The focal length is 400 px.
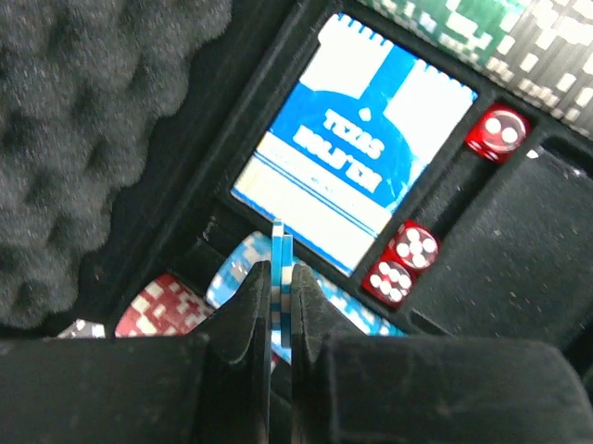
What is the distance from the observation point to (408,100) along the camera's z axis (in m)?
0.163

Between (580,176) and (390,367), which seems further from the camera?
(580,176)

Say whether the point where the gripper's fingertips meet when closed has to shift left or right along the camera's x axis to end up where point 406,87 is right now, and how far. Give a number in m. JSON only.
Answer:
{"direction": "right", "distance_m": 0.051}

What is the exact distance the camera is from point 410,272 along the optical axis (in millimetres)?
172

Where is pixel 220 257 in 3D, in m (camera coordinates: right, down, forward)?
(-0.038, 0.018, 0.202)

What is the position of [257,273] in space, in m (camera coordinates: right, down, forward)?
(-0.013, 0.017, 0.130)

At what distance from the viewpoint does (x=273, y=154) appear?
17.6 centimetres

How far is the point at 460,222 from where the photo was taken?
0.174 meters

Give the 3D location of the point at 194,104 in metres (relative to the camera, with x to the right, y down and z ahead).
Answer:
(-0.043, -0.050, 0.167)

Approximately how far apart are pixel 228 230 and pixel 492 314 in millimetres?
131

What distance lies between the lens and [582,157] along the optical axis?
0.161 meters

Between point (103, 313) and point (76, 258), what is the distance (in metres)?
0.029

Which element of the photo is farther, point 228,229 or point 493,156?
point 228,229

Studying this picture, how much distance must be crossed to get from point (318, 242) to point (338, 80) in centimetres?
7.0

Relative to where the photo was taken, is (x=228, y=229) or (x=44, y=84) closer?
(x=44, y=84)

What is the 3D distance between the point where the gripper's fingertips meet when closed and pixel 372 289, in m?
0.047

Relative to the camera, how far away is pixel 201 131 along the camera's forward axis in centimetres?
16.9

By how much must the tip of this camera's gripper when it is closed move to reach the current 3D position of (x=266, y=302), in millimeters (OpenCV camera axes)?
(-1, 4, -38)

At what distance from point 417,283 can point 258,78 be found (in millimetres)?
108

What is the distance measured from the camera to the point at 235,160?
7.10 inches

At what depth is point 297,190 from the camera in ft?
0.576

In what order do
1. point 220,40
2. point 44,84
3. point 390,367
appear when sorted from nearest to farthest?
point 390,367
point 44,84
point 220,40

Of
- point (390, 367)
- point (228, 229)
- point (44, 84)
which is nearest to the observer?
point (390, 367)

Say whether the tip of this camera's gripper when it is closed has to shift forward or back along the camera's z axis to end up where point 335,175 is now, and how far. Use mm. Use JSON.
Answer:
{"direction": "forward", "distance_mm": 23}

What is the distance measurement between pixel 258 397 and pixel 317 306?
1.00 inches

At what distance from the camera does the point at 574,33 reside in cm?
13.3

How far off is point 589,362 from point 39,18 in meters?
0.231
